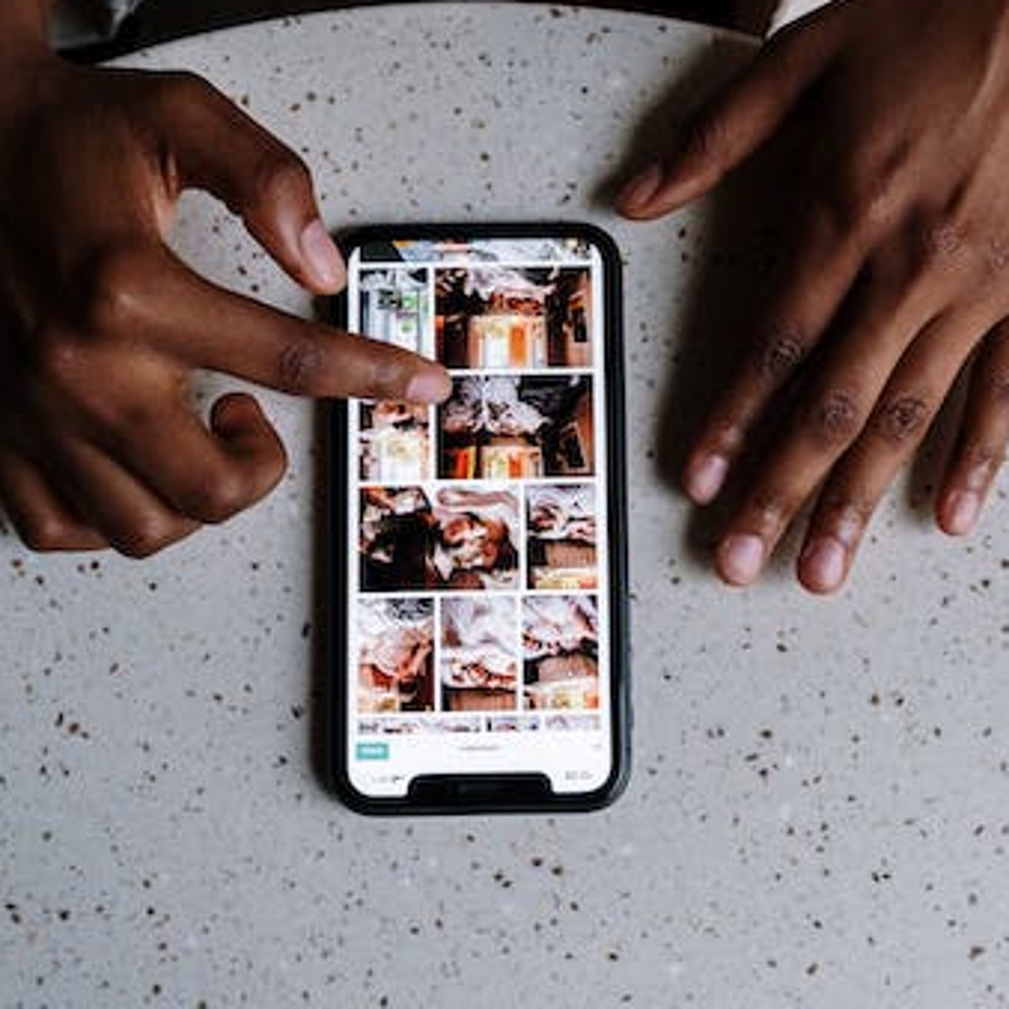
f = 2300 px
Does a 4 centimeters opening suffice to grasp the smartphone across its width? Answer yes or no.
No
Compute the real length of the black smartphone case. Reply in plain English.
The maximum extent of the black smartphone case is roughly 15.0 centimeters.
How long would a straight line from the black smartphone case at pixel (337, 572) to the smartphone at pixel (483, 528) be? Reply in plain English.
Taking depth into account, the black smartphone case at pixel (337, 572) and the smartphone at pixel (483, 528) are 4.0 centimeters apart.
Any idea how wide the black smartphone case is? Reply in plain English.
In reality, the black smartphone case is 7.7 centimeters wide.
Measure the smartphone for me, longest side. Reply in plain English.
The longest side of the smartphone is approximately 15.3 centimeters.
